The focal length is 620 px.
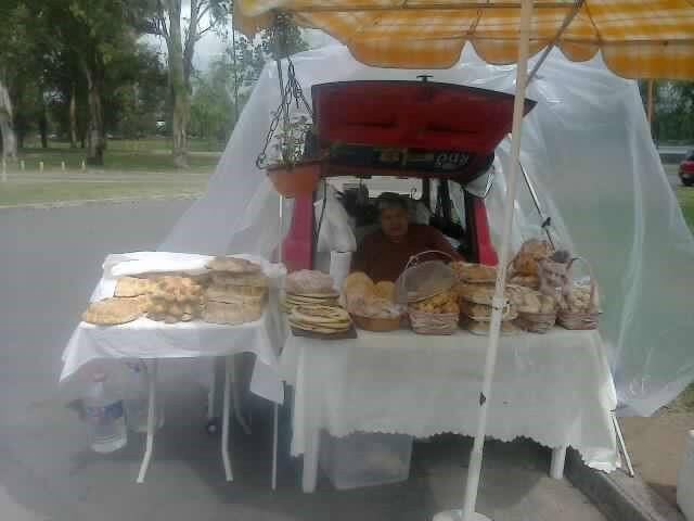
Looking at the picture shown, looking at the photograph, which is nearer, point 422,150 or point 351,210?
point 422,150

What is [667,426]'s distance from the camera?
13.6ft

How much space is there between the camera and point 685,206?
14.9m

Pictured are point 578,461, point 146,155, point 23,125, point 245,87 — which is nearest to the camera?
point 578,461

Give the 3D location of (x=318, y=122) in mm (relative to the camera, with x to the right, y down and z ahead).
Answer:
(-181, -871, 3928)

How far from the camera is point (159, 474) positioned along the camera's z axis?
362 cm

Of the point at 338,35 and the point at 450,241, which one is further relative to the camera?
the point at 450,241

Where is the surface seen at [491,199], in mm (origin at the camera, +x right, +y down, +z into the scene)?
(1362, -576, 5863)

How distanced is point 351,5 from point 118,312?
1.91m

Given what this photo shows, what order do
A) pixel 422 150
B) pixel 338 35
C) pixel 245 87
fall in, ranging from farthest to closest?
pixel 245 87, pixel 422 150, pixel 338 35

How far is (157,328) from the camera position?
320cm

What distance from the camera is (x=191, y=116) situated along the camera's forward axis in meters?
58.9

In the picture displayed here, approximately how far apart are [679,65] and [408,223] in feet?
6.69

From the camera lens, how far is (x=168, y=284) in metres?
3.40

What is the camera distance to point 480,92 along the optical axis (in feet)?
12.8

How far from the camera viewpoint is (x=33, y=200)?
15430 mm

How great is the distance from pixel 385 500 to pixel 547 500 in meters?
0.92

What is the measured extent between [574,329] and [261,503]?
1.92 meters

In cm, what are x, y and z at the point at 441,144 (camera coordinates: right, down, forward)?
(64, -78, 420)

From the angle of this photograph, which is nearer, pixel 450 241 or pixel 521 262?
pixel 521 262

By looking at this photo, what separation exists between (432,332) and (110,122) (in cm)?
6250

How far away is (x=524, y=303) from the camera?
3.27 metres

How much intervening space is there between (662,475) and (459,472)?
113cm
